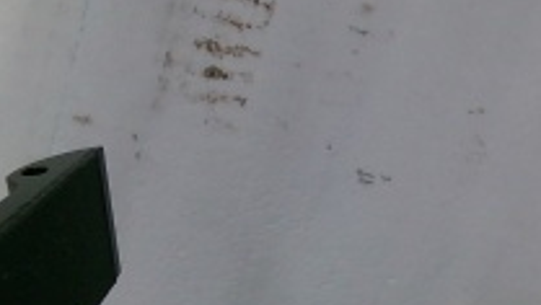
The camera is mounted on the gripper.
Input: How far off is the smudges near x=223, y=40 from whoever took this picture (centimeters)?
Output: approximately 24.9 centimeters
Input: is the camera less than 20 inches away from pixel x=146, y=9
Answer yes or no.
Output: yes
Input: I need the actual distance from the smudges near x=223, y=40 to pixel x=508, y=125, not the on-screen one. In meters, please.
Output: approximately 0.133 meters
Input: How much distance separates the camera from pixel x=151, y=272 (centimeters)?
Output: approximately 25.7 centimeters
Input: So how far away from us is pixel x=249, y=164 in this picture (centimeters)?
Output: approximately 25.2 centimeters
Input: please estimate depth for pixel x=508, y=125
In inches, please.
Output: approximately 9.7 inches
